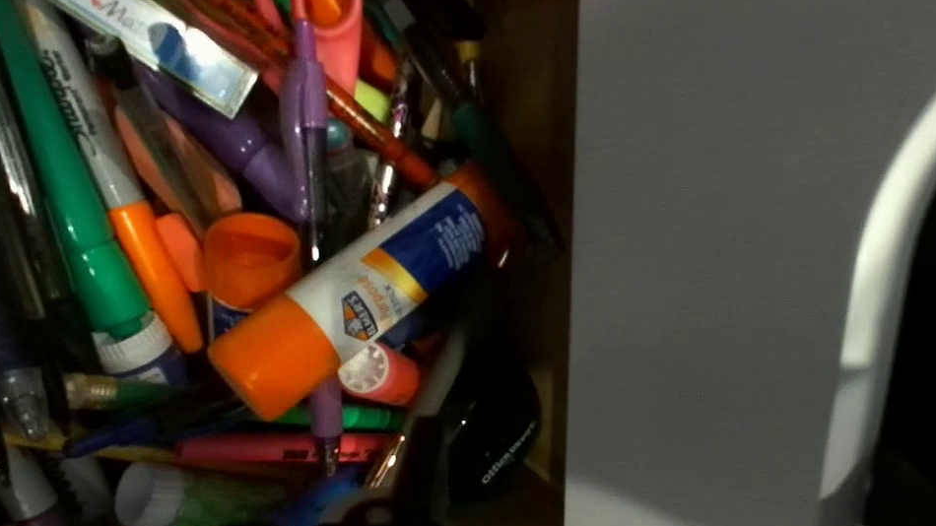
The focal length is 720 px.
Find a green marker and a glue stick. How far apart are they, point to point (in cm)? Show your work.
Green marker: at (107, 286), depth: about 21.6 cm
Glue stick: at (317, 323), depth: about 19.9 cm
Offset across the image: about 6.8 cm
Depth offset = 21.6 - 19.9 = 1.7 cm
Total distance = sqrt(offset across the image^2 + depth offset^2) = sqrt(6.8^2 + 1.7^2) = 7.0 cm
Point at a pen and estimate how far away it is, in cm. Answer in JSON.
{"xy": [133, 220], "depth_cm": 22.1}
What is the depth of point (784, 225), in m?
0.139
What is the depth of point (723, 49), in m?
0.143
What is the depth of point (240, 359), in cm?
19.4
